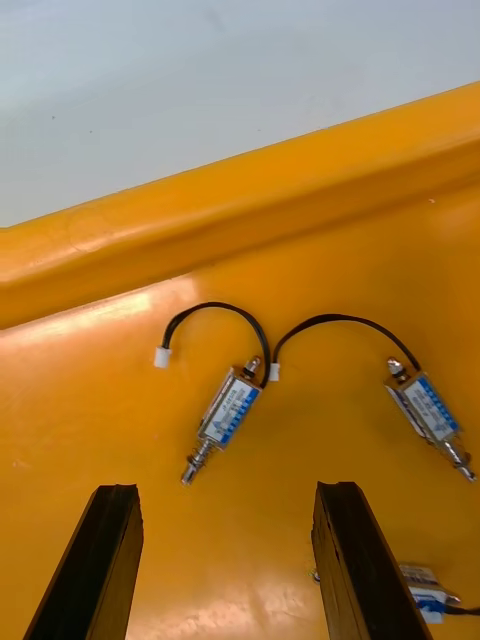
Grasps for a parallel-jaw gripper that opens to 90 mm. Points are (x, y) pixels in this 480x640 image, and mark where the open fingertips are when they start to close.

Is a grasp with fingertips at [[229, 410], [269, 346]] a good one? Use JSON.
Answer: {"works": false, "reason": "finger_hits_object"}

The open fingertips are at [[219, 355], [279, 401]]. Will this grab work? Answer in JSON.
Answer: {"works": true}

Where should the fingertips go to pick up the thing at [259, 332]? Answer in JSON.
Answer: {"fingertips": [[190, 385], [267, 424]]}

